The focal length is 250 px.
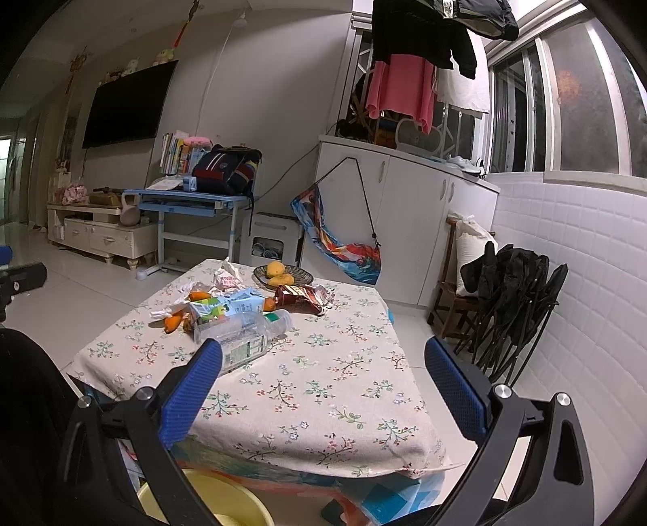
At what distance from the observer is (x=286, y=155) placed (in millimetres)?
1514

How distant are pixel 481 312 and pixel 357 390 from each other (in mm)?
1064

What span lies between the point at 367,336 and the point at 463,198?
1.316 meters

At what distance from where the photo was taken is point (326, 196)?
136.3cm

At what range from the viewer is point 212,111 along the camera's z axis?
4.624 feet

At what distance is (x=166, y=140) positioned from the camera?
4.215ft

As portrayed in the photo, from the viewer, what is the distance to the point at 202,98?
136.9cm

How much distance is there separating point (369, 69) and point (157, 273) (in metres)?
2.223

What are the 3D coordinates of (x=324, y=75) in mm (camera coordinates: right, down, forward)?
(9, -1374, 1349)

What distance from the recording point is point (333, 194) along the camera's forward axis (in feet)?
4.456

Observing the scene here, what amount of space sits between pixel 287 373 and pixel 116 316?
1.144 m

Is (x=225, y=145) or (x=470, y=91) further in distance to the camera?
(x=225, y=145)

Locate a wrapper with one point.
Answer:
(299, 300)

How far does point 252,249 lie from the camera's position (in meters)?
1.474

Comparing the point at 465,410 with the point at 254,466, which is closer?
the point at 465,410

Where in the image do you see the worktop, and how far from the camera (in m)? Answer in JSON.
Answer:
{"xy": [324, 389], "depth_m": 0.299}

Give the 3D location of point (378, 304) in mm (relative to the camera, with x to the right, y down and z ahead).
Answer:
(133, 80, 593)

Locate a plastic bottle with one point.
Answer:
[243, 336]

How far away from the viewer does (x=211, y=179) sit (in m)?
1.127

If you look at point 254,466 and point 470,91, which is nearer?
point 254,466
